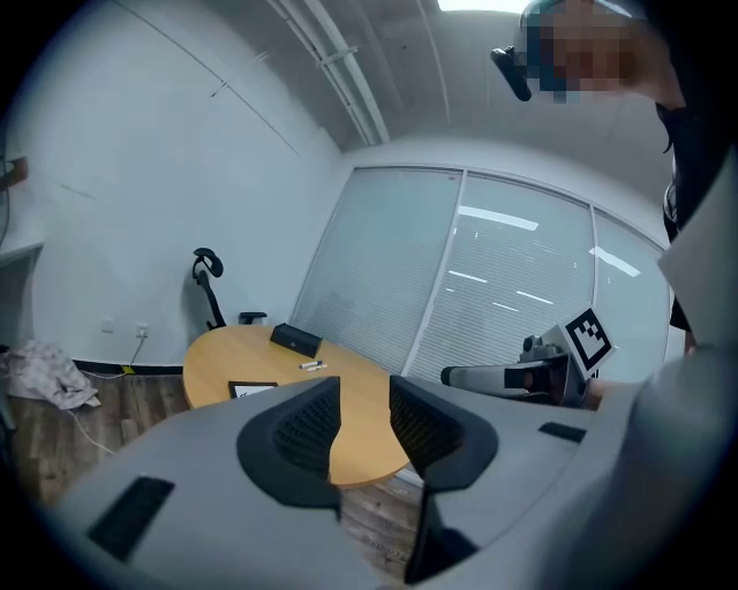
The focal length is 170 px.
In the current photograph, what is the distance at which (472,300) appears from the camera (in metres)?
1.06

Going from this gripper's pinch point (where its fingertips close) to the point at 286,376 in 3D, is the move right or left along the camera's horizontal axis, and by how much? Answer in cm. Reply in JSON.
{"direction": "left", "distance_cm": 33.2}

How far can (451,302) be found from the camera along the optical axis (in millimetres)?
1108

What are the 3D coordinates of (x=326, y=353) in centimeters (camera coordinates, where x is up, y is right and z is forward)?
(-38.1, -26.8, 103.1)

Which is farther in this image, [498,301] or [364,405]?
[498,301]

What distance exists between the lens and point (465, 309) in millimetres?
1065

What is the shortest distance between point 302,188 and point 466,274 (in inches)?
66.47

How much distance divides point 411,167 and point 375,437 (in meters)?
1.94

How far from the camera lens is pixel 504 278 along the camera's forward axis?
99.6 centimetres

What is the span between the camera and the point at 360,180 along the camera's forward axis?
1.63 m

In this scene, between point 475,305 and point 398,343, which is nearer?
point 475,305

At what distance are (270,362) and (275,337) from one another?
23.2 centimetres

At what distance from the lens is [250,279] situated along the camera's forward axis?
4.561ft

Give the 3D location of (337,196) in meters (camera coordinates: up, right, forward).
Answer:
(1.006, -0.345, 1.681)

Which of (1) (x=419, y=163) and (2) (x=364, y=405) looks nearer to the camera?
(2) (x=364, y=405)

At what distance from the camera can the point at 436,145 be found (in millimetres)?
1369

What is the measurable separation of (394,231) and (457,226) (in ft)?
1.60

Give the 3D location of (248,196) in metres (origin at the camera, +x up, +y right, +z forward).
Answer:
(0.774, -0.983, 1.137)

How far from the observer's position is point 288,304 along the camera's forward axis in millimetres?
1645

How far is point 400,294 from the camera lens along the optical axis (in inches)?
49.61

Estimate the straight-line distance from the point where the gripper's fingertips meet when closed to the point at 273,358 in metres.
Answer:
0.76

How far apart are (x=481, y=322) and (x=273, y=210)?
1.89m

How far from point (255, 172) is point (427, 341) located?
186.5 centimetres

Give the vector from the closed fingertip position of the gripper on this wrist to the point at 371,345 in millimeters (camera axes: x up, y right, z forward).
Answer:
(-346, 5, 1162)

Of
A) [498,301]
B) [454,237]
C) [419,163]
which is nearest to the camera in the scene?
[498,301]

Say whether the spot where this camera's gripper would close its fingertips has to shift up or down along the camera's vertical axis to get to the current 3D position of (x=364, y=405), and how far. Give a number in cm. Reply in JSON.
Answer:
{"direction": "down", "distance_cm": 39.7}

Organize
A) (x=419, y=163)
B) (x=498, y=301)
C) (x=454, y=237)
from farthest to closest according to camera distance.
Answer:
(x=419, y=163), (x=454, y=237), (x=498, y=301)
